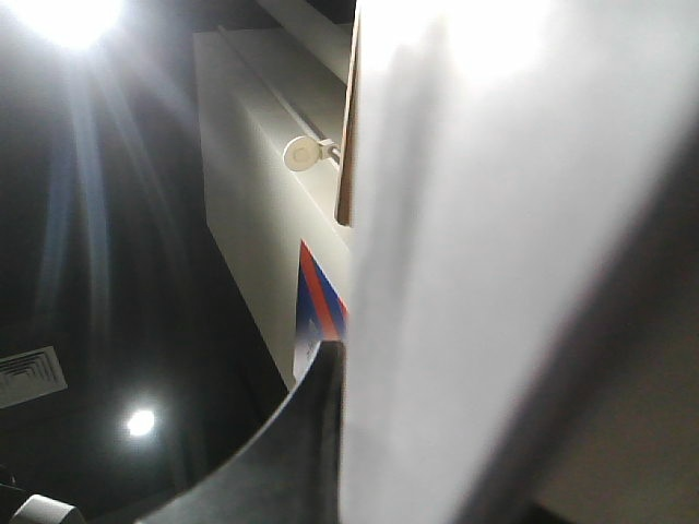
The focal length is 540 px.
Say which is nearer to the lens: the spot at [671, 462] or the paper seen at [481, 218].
The paper seen at [481, 218]
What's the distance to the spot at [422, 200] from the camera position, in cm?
5.2 centimetres
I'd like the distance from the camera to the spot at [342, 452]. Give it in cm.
7.4 centimetres
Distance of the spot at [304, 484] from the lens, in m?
0.069 metres
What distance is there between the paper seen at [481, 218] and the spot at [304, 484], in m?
0.044 metres
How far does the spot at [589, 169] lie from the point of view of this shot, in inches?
1.4 inches
